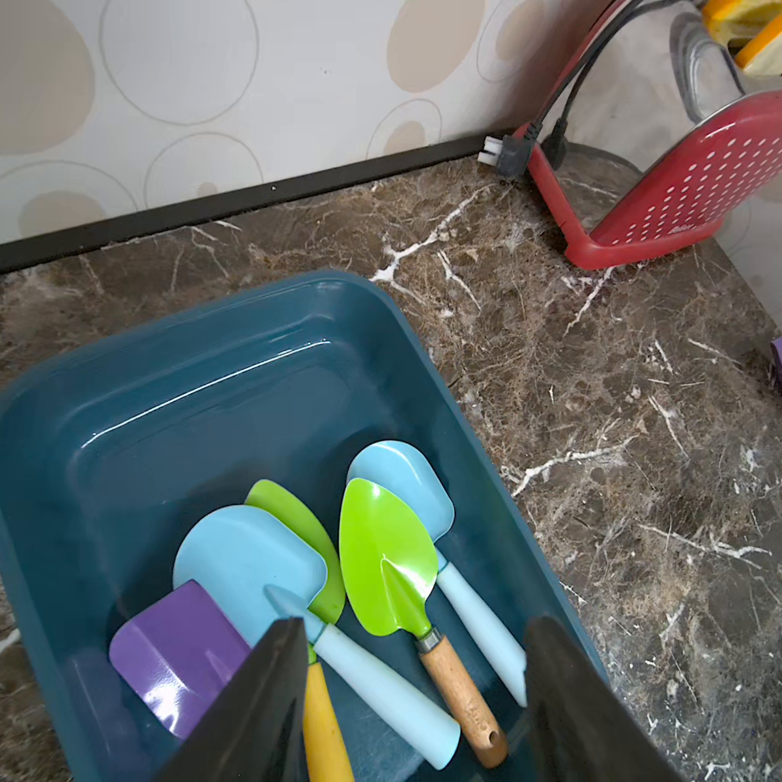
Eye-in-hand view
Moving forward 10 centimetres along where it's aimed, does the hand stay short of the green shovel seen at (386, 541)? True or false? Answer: true
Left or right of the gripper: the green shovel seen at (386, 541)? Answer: left
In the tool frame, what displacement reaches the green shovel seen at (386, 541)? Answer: left by 1.9 centimetres / down by 13.5 centimetres / forward by 16.2 centimetres
